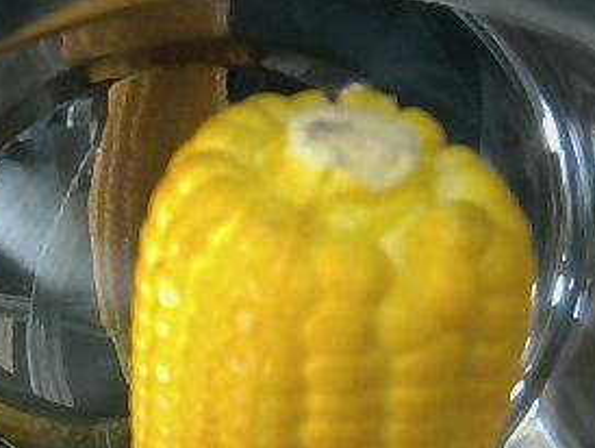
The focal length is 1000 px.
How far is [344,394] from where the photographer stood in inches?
4.92

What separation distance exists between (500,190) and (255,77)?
3.82 inches

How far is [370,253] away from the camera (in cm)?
12.1

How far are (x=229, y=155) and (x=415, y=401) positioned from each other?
39 mm

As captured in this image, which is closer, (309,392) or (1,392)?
(309,392)

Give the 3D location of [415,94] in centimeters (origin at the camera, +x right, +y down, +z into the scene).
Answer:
(2.7, -2.9, 22.9)

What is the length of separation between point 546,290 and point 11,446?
14.5 centimetres

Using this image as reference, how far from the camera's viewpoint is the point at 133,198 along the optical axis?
0.743 ft

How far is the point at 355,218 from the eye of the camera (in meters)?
0.123

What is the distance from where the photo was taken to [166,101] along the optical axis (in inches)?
8.50

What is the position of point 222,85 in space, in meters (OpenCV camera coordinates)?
(-0.016, -0.030, 0.215)

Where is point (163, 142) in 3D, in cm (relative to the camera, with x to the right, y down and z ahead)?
(-2.9, -1.8, 21.9)

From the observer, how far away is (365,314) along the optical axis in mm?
121

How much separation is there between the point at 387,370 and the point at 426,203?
21 mm

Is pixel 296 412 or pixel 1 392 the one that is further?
pixel 1 392

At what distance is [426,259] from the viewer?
12.2 centimetres

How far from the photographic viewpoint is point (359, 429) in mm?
128

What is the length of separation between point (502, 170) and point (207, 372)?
136mm

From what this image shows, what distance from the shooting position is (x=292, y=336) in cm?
12.1
